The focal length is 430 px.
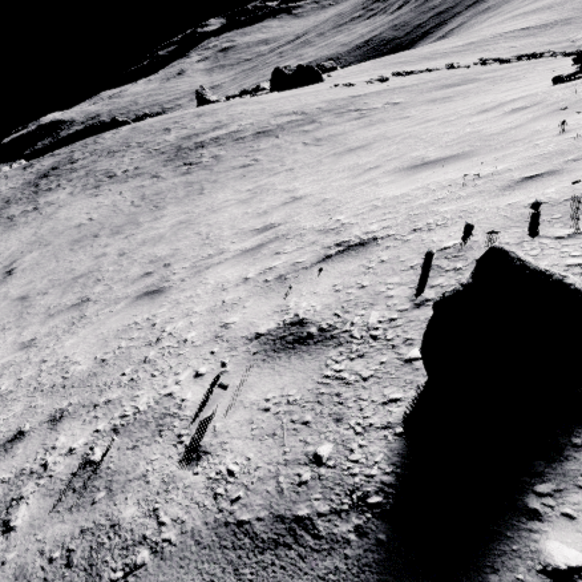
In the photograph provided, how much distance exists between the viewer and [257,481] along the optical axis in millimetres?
1534

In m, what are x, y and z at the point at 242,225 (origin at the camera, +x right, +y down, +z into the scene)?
(-0.82, -1.13, 7.15)

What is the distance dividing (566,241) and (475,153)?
3.53m

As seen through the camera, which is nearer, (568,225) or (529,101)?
(568,225)

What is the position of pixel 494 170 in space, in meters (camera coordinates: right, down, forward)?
(1.76, -1.05, 3.59)

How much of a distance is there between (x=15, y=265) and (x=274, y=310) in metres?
14.5

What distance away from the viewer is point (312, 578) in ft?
3.73

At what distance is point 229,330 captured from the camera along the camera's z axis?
2.86 m

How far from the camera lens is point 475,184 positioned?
3381 millimetres

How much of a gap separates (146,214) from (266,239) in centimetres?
888

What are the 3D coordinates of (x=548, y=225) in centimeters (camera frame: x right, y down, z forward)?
(128, -33, 209)

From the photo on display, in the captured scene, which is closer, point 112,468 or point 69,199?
point 112,468

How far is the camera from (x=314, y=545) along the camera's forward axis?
3.98 feet

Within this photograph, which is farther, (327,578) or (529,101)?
(529,101)

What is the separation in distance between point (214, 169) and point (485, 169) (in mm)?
13301

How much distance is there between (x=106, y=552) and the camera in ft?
5.33

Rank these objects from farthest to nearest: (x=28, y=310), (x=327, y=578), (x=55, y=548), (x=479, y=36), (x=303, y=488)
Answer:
(x=479, y=36), (x=28, y=310), (x=55, y=548), (x=303, y=488), (x=327, y=578)

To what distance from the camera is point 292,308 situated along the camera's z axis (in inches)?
104

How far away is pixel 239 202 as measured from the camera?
911 centimetres

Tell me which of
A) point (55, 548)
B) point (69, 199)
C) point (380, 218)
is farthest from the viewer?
point (69, 199)

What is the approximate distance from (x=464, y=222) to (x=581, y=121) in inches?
115

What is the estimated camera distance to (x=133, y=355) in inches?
135

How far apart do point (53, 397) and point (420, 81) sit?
22597 mm
